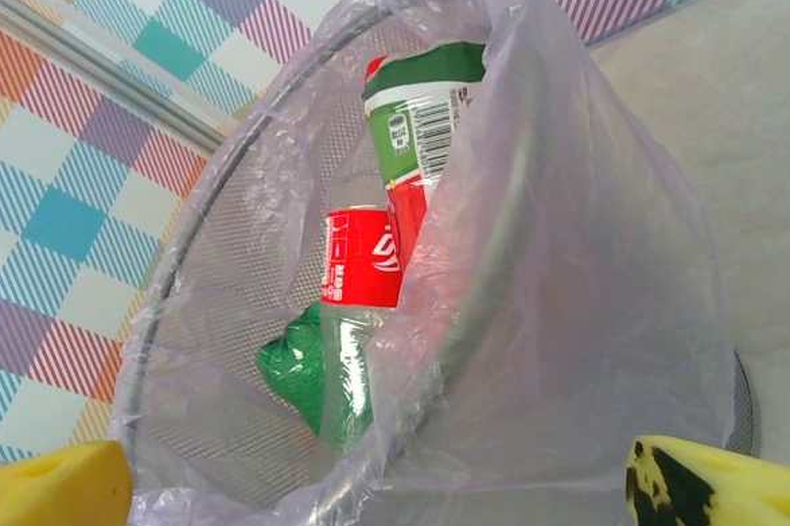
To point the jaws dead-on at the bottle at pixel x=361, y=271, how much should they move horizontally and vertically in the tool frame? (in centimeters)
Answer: Left by 0.5 centimeters, down by 3.7 centimeters
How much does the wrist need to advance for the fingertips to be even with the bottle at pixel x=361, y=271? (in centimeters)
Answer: Approximately 15.1 centimeters
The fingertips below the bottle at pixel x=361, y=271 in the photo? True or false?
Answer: True
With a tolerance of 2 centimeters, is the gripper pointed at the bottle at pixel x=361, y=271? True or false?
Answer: False
